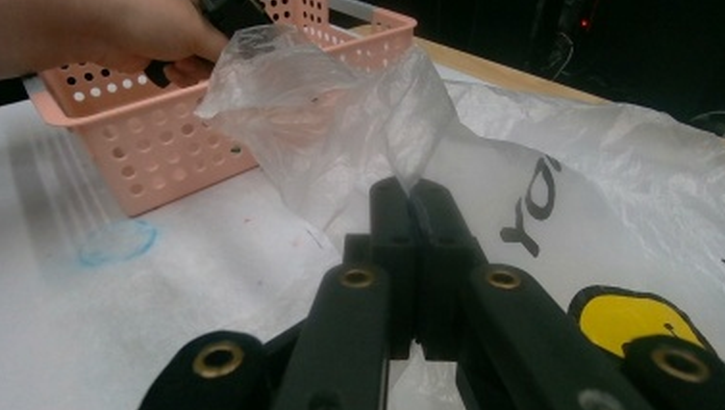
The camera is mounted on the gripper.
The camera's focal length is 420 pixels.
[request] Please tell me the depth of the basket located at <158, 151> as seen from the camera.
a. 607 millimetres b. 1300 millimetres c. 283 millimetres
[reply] c
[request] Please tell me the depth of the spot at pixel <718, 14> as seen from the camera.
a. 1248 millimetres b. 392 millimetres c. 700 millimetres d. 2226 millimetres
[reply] a
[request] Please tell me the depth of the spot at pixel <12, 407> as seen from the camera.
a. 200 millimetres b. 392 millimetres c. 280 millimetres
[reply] a
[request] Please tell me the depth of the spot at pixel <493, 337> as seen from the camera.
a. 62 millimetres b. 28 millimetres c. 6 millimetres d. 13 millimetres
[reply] a
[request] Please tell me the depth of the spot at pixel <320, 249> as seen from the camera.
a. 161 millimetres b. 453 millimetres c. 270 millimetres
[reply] c
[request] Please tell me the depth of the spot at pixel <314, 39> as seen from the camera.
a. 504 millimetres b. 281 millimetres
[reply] a
